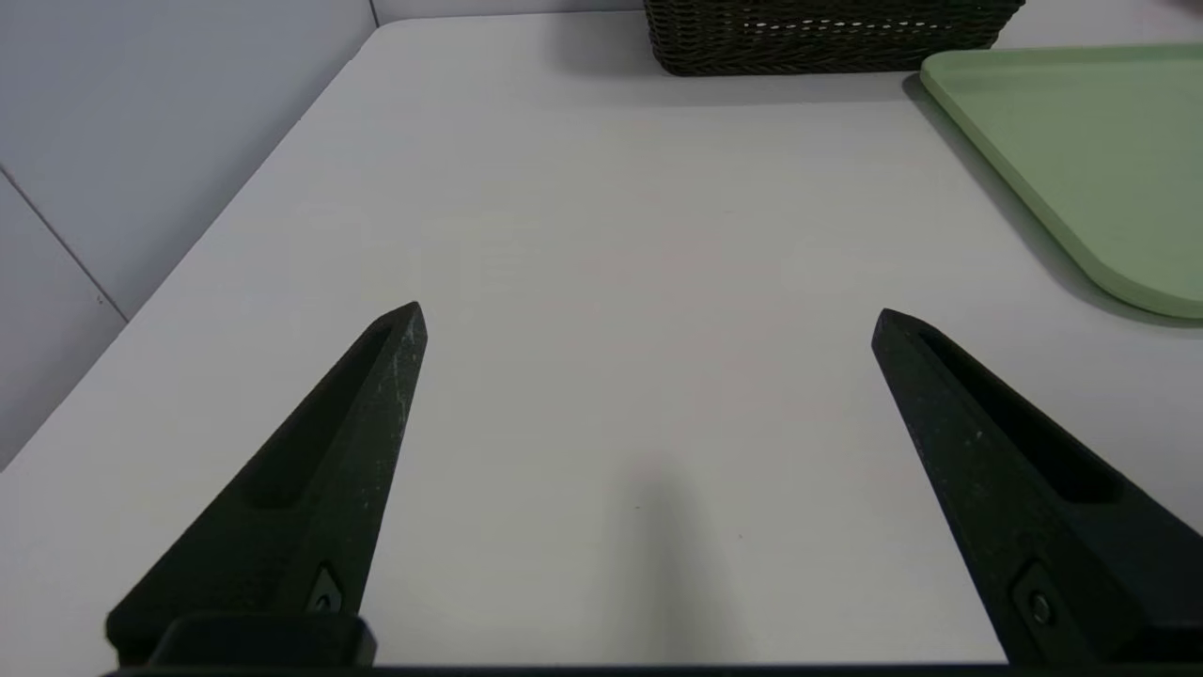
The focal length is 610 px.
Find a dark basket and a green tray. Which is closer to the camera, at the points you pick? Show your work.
Dark basket: pixel (716, 36), depth ≈ 40.8 cm
Green tray: pixel (1079, 116), depth ≈ 36.8 cm
Compare the depths: 36.8 < 40.8
Closer to the camera: green tray
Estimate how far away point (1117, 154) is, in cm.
33.4
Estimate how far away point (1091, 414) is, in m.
0.211
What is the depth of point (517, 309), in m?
0.265
